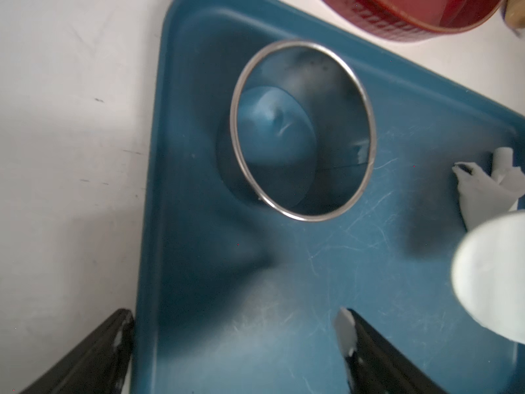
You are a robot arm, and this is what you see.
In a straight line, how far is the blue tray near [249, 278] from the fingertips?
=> 1.1 inches.
